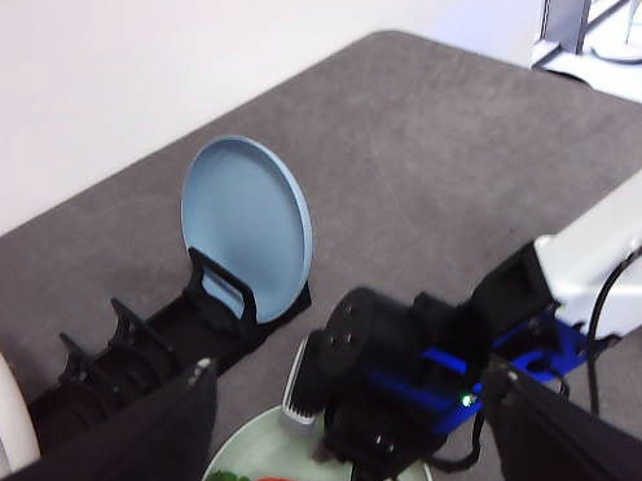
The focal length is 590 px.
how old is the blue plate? can't tell from the photo
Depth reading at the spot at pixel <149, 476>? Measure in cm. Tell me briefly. 9.6 centimetres, roughly.
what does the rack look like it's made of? it looks like it's made of plastic.
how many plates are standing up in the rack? there's one plate standing in the rack.
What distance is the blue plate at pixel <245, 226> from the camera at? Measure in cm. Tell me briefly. About 65.2 centimetres from the camera.
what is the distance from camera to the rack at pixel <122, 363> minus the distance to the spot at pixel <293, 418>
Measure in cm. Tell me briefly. 17.8 centimetres farther.
